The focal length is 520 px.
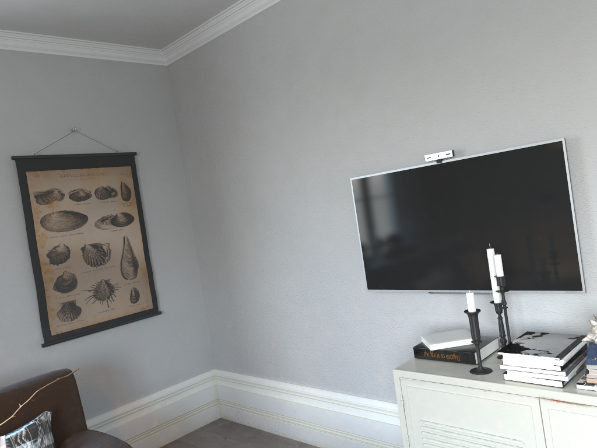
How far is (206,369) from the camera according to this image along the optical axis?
152 inches

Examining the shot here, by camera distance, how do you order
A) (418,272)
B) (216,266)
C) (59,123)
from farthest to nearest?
(216,266) → (59,123) → (418,272)

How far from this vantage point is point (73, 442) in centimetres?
244

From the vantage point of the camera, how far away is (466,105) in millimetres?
2281

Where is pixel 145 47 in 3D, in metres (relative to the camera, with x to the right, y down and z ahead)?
(-1.08, -1.22, 3.64)

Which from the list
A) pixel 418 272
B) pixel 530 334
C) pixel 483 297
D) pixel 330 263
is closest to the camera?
pixel 530 334

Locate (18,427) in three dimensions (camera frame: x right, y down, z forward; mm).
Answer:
(-1287, 950, 2379)

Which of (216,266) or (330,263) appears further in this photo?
(216,266)

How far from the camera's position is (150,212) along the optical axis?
3.65 metres

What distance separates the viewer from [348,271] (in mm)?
2871

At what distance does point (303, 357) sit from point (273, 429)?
611 mm

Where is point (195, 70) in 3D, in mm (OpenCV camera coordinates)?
(-720, -1047, 3617)

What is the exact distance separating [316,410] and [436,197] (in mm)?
1551

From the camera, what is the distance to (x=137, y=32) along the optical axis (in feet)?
11.0

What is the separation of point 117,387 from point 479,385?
243 cm

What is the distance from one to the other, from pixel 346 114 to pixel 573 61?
1.11 meters

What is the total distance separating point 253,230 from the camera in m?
3.39

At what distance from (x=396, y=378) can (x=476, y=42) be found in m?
1.45

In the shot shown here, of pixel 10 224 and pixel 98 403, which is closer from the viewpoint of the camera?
pixel 10 224

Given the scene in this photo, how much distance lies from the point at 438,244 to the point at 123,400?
2.31 metres

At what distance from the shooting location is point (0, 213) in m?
2.98

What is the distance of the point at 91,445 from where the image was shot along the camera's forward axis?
2327 millimetres
